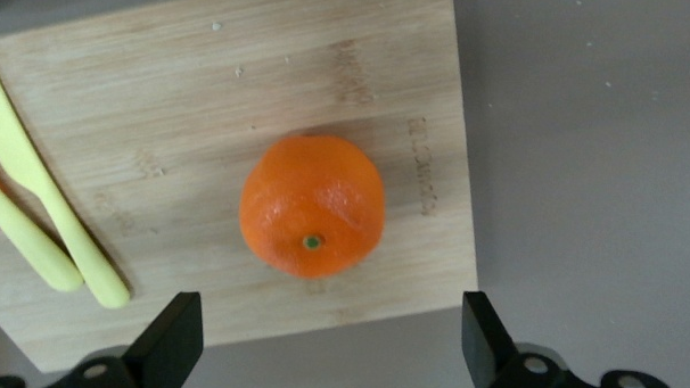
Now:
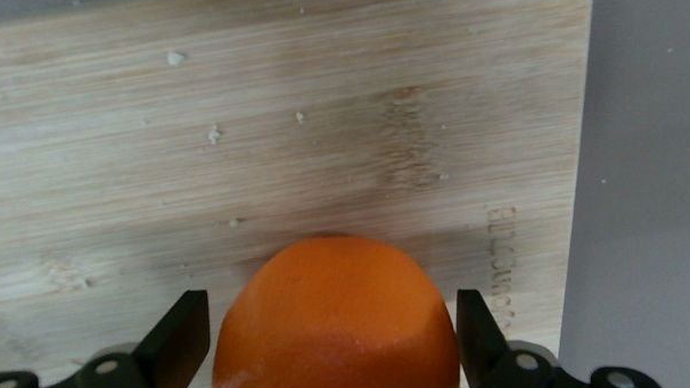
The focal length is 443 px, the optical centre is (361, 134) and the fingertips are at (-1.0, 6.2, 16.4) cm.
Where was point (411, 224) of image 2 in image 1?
[360, 129]
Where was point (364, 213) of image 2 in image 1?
[330, 121]
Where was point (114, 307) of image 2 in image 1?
[177, 190]
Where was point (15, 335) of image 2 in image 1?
[117, 208]
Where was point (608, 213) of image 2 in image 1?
[496, 127]
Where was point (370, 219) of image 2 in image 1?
[333, 125]
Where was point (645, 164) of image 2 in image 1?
[515, 92]
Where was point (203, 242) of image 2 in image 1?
[232, 143]
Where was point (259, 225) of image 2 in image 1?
[266, 131]
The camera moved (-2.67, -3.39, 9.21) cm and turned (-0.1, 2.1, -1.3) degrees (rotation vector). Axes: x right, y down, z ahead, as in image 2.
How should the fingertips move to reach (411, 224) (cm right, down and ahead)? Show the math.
In image 1: (360, 129)
Lens distortion: small
Without the rotation = (360, 129) rotated by (0.1, -2.1, 1.3) degrees = (344, 128)
Shift in y = 128 − 224 = -96 px
Pixels from centre = 128 − 134 = -6 px
Depth = (focal length × move down − pixels from centre × move ahead) ÷ shift = (443 × (-3.39) − (-6) × 9.21) ÷ (-96) = (-1501.77 − (-55.26)) ÷ (-96) = -1446.51 ÷ (-96) = 15.1 cm
Right of the camera = (x − centre x) × depth ÷ focal length = (411 − 361) × 15.1 ÷ 443 = 1.7 cm
Down from the camera = (y − centre y) × depth ÷ focal length = (224 − 134) × 15.1 ÷ 443 = 3.1 cm
Offset = (right, down, depth) − fingertips = (1.7, 3.1, 15.1) − (-1.0, 6.2, 16.4) = (2.7, -3.1, -1.3) cm
Would the fingertips close on that exact spot? no
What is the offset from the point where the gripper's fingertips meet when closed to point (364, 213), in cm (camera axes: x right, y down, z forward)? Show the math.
In image 1: (330, 121)
Lens distortion: small
Without the rotation = (330, 121) rotated by (0.1, -2.1, 1.3) degrees = (314, 119)
Shift in y = 119 − 213 = -94 px
Pixels from centre = 119 − 134 = -15 px
Depth = (focal length × move down − pixels from centre × move ahead) ÷ shift = (443 × (-3.39) − (-15) × 9.21) ÷ (-94) = (-1501.77 − (-138.15)) ÷ (-94) = -1363.62 ÷ (-94) = 14.5 cm
Right of the camera = (x − centre x) × depth ÷ focal length = (364 − 361) × 14.5 ÷ 443 = 0.1 cm
Down from the camera = (y − centre y) × depth ÷ focal length = (213 − 134) × 14.5 ÷ 443 = 2.6 cm
Offset = (right, down, depth) − fingertips = (0.1, 2.6, 14.5) − (-1.0, 6.2, 16.4) = (1.1, -3.6, -1.9) cm
Would the fingertips close on that exact spot? no
